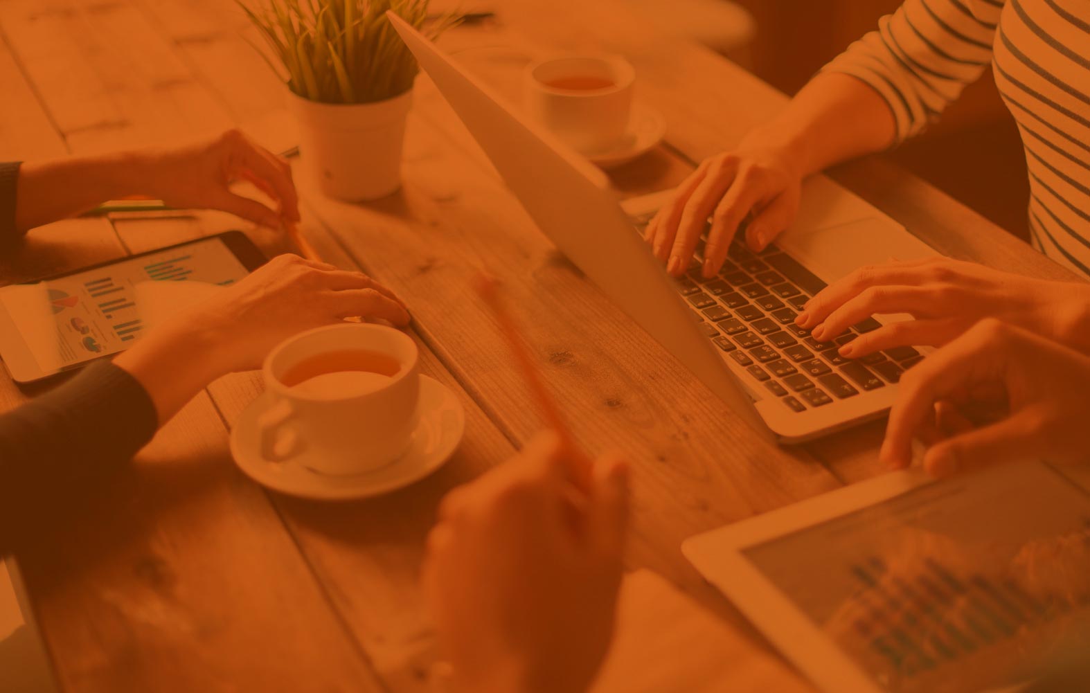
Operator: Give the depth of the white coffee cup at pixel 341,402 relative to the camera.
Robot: 905 millimetres.
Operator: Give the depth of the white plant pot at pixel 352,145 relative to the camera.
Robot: 1240 millimetres.
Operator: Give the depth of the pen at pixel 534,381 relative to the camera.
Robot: 810 millimetres.
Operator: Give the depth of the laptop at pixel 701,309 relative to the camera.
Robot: 1096 millimetres.
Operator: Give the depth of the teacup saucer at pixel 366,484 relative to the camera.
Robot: 936 millimetres.
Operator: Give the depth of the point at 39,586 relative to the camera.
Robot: 893 millimetres.
